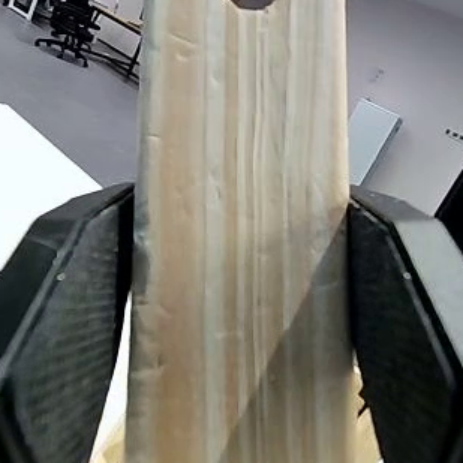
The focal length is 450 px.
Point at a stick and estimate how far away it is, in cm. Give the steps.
Location: (238, 384)
Endpoints: (141, 137), (345, 137)
Span in the image = 345 - 141 = 204 px
True span ≈ 4.0 cm
Distance = focal length · true span / span in the image = 450 · 4.0 / 204 = 8.8 cm
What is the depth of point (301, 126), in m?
0.089
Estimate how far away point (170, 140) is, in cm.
8.5
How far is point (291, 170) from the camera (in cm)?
8.7
